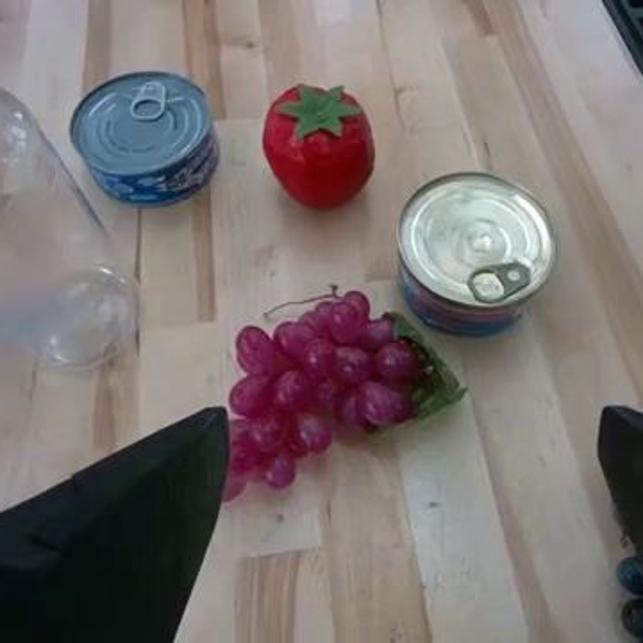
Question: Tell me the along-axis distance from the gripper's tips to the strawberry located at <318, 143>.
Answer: 233 millimeters along the approach axis.

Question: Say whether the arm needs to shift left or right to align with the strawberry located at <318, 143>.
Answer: Left, judging by the image.

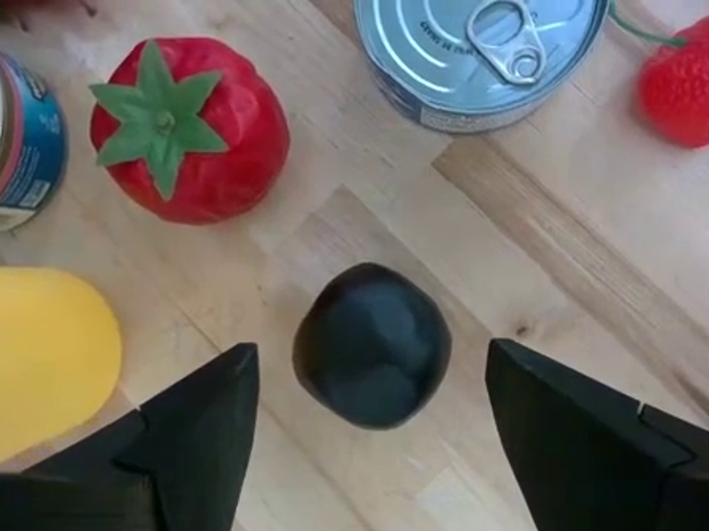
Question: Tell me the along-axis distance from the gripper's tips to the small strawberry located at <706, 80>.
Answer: 85 millimeters along the approach axis.

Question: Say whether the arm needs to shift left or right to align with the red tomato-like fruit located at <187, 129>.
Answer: Left, judging by the image.

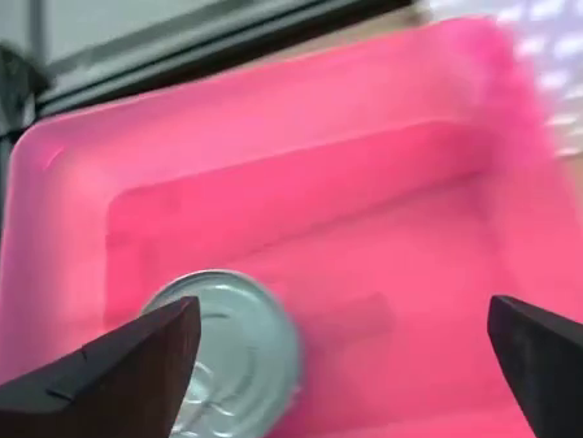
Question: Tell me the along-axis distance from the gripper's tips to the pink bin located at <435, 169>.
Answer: 151 millimeters along the approach axis.

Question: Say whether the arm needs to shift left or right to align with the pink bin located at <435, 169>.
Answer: Right, judging by the image.

